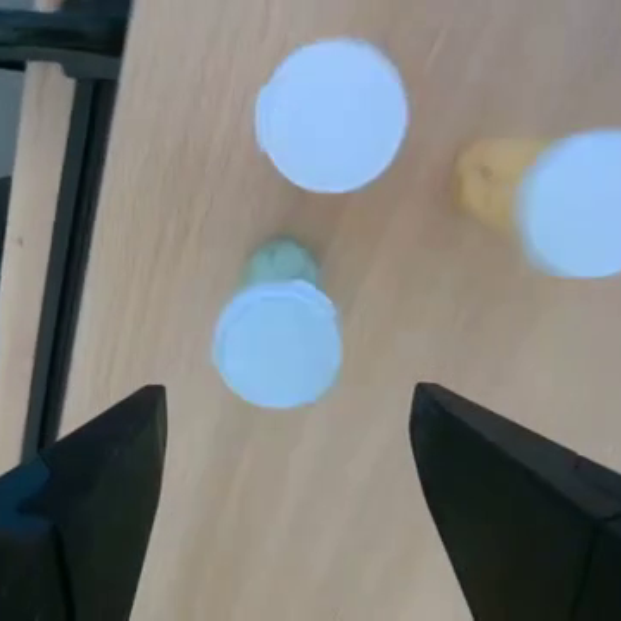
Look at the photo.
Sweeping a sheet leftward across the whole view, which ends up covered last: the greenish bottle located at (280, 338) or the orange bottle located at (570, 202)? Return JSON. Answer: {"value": "the greenish bottle"}
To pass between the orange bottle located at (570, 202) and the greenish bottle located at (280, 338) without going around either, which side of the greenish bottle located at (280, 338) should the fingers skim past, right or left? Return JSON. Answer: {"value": "right"}
